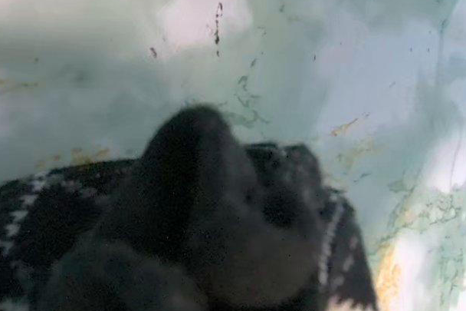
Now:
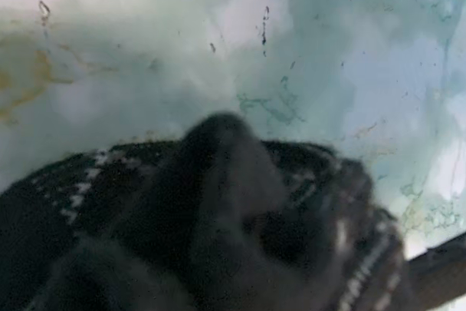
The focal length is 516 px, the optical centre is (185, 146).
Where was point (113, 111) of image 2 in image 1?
[30, 131]
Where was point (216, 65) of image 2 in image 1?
[158, 71]
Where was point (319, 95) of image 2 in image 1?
[287, 93]
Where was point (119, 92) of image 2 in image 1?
[37, 109]
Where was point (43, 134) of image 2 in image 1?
out of view
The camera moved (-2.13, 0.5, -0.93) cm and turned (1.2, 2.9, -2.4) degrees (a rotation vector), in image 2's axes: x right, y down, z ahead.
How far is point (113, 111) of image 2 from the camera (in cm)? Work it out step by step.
In image 1: (30, 131)
Lens distortion: small
Corrected for the turn = (30, 131) rotated by (-1.2, -2.9, 2.4) degrees = (2, 135)
Parallax in x = 2 - 113 = -111 px
Pixels from centre = 2 - 185 = -183 px
Depth = (focal length × move right - pixels from centre × move ahead) / parallax = (516 × (-2.13) - (-183) × (-0.93)) / (-111) = (-1099.08 - 170.19) / (-111) = -1269.27 / (-111) = 11.4 cm
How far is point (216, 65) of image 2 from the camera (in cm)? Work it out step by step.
In image 1: (158, 71)
Lens distortion: small, but non-square pixels can throw off triangulation
Estimated depth ≈ 14.0 cm
